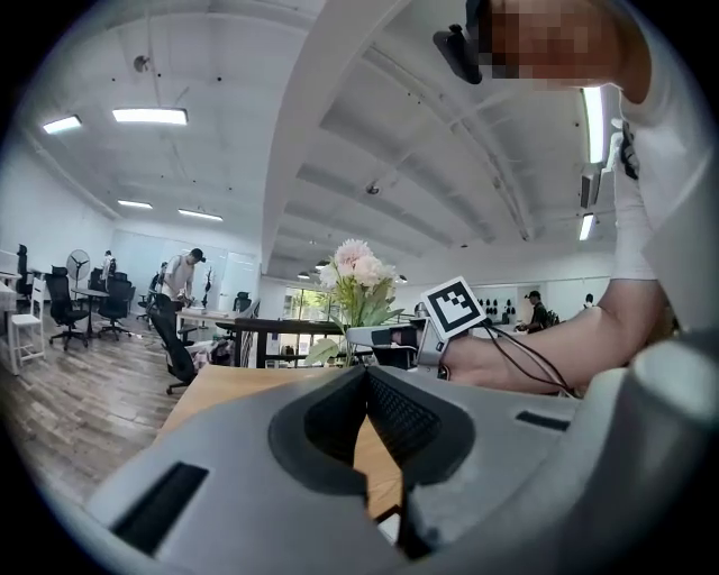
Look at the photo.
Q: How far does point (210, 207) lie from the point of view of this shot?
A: From where the picture was taken, point (210, 207) is about 3.93m away.
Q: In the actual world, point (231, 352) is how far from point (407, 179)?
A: Going straight from point (231, 352) to point (407, 179) covers 3.98m.
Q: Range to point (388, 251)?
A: The camera sees point (388, 251) at a depth of 6.34m.
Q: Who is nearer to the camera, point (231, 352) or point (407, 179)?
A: In this photo, of point (231, 352) and point (407, 179), the one closer to the camera is point (231, 352).
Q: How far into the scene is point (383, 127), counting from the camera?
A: Seen from the camera, point (383, 127) lies at a depth of 1.89m.
